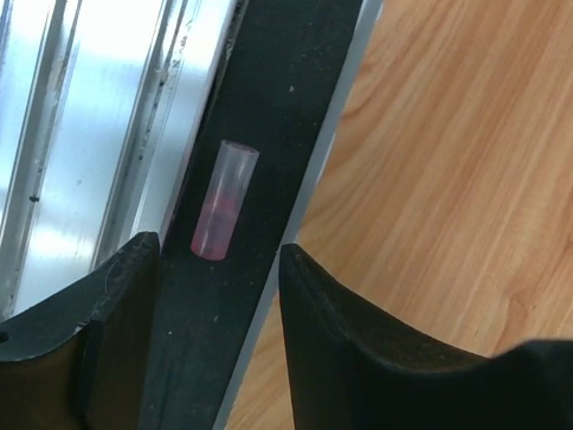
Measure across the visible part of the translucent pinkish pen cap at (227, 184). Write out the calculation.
True size ≈ 3.9 cm
Edges: (204, 257), (241, 144)
Apparent size = √((241 − 204)² + (257 − 144)²) = 119 px
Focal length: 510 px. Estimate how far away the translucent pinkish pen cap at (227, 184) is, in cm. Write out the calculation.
Distance from the camera = focal length × true size / apparent size = 510 × 3.9 / 119 = 16.7 cm
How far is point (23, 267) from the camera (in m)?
0.161
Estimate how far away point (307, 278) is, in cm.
10.9
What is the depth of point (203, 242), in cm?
16.9
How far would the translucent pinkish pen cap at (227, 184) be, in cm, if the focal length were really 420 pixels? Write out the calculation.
Distance from the camera = focal length × true size / apparent size = 420 × 3.9 / 119 = 13.8 cm
